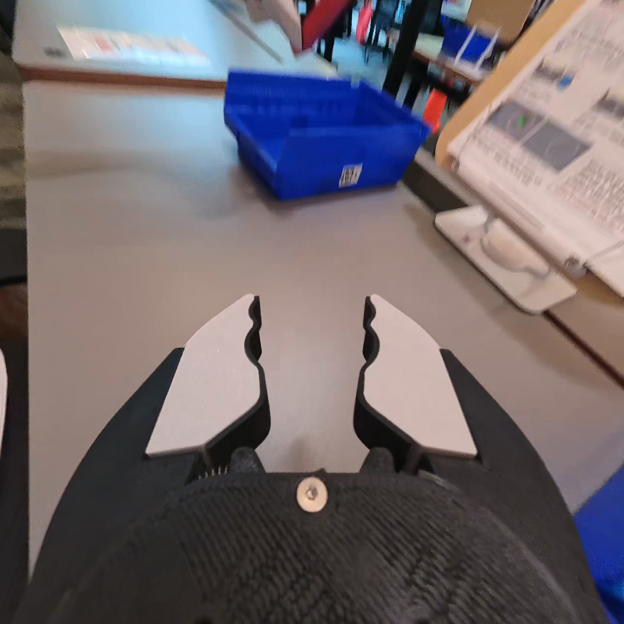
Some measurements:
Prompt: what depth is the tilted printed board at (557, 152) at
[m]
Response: Around 0.307 m.

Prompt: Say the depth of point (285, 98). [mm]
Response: Around 480 mm.

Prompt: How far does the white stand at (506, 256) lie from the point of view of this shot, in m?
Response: Around 0.437 m.

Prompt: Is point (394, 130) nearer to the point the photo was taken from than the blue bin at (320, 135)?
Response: Nope.

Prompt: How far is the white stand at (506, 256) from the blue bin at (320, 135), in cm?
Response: Around 35.5 cm.

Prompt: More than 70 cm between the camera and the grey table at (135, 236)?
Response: Nope.

